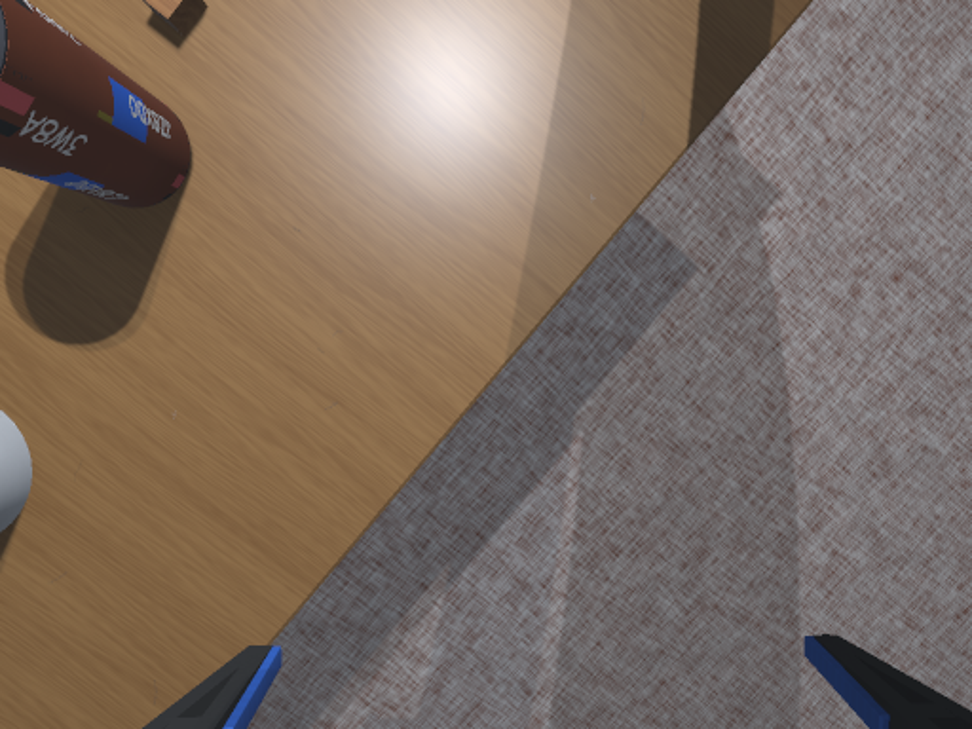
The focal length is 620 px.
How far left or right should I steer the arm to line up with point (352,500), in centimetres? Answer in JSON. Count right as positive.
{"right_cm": -7.9}
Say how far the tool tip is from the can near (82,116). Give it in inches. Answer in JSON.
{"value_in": 8.7}
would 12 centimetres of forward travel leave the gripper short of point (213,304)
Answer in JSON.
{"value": true}
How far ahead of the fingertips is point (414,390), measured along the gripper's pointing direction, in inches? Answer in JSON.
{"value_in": 7.7}
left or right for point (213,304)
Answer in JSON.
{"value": "left"}
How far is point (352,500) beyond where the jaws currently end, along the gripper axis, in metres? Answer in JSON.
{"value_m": 0.192}
